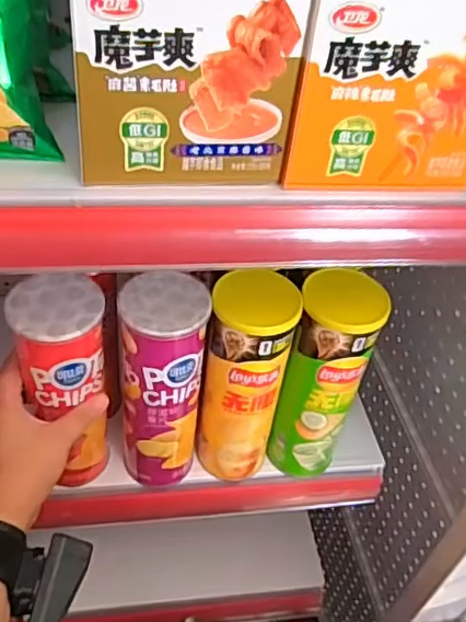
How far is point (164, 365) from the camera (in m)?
0.504
